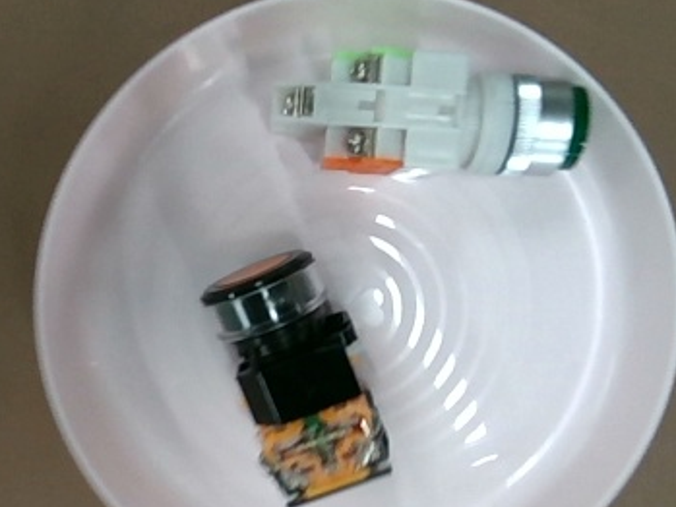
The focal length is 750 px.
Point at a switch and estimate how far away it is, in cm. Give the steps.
Position in the image: (425, 117)
Edges: (274, 104), (589, 123)
Span in pixels = sqrt((589 - 274)^2 + (123 - 104)^2) = 316 px
Physical span: about 8.2 cm
Distance from the camera = focal length * physical span / span in pixels = 750 * 8.2 / 316 = 19.5 cm
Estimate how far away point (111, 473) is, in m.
0.23
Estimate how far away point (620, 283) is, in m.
0.22
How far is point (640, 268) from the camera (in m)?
0.21
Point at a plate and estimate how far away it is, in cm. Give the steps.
Position in the image: (558, 358)
Edges: (43, 380), (675, 222)
Span in pixels = sqrt((675 - 43)^2 + (380 - 222)^2) = 651 px
Physical span: about 18.4 cm
Distance from the camera = focal length * physical span / span in pixels = 750 * 18.4 / 651 = 21.2 cm
